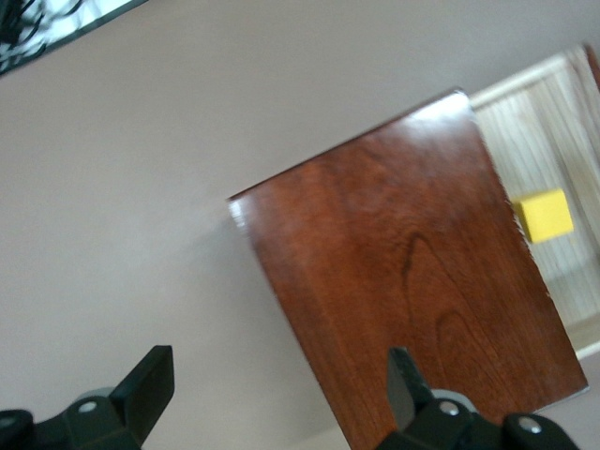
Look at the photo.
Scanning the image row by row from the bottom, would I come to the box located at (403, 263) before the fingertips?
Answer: no
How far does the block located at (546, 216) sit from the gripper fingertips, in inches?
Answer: 16.7
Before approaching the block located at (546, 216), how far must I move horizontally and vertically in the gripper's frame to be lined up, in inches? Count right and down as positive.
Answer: 12.2, -2.1
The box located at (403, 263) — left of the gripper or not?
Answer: no
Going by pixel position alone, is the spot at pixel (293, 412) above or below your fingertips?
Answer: below
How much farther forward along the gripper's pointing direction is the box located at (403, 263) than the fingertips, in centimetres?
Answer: 21.0
